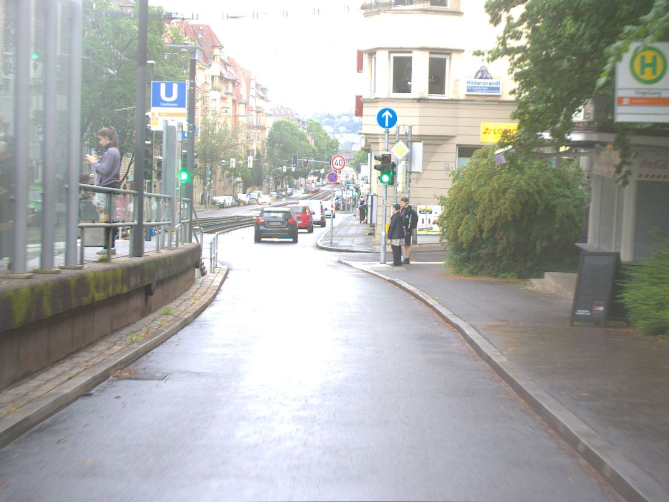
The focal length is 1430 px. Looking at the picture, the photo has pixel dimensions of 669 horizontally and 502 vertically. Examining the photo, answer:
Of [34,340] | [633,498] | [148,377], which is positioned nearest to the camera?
[633,498]

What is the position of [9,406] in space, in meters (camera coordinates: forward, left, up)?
(10.67, 2.41, -1.14)

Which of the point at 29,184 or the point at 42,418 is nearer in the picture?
the point at 42,418

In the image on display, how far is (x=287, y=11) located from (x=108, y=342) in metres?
23.1

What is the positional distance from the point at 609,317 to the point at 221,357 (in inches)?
244

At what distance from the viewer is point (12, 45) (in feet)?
40.8

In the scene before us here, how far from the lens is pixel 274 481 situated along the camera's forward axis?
27.3 ft

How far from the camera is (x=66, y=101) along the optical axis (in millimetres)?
13743

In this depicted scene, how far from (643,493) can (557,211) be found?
25.3 m

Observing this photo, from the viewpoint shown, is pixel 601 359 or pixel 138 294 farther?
pixel 138 294

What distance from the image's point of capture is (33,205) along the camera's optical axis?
12649 millimetres

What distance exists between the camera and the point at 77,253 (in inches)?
594

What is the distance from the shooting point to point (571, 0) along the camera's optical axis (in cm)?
1799

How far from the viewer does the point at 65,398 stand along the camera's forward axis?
11060 millimetres

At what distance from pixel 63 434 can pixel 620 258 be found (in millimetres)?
11261

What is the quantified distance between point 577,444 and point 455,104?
139ft

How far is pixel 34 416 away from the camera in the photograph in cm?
1019

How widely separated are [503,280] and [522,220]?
1.39 meters

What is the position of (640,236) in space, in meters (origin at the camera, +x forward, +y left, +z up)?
(21.17, -4.54, 0.22)

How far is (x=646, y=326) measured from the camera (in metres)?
18.0

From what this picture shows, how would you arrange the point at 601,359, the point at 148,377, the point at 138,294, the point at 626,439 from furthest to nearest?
the point at 138,294 → the point at 601,359 → the point at 148,377 → the point at 626,439

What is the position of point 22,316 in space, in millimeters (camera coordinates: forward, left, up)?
(11472, 2487, -519)

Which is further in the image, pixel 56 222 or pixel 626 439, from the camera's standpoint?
pixel 56 222
